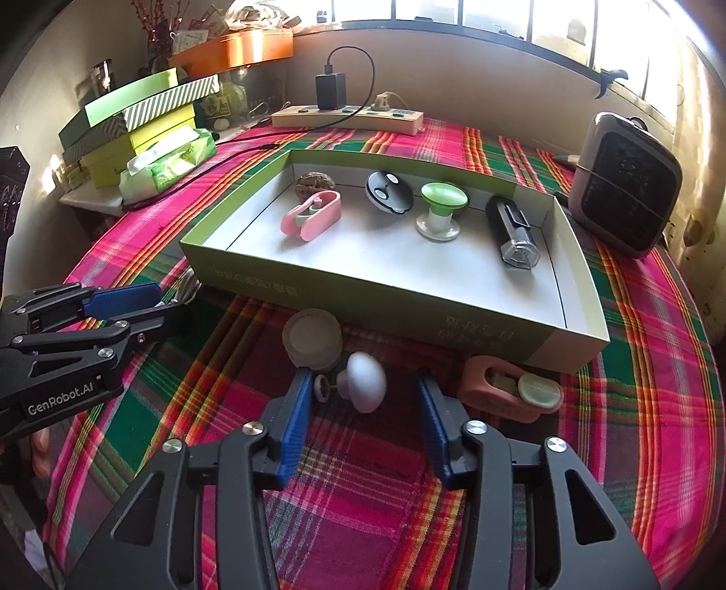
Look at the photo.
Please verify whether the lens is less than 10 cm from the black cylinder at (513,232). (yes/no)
no
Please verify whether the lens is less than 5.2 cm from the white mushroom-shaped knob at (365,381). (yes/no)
no
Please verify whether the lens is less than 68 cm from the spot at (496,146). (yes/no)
yes
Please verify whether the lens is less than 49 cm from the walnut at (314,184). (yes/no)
yes
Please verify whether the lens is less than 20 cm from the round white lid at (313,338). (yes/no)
yes
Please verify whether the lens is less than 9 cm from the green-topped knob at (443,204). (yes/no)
no
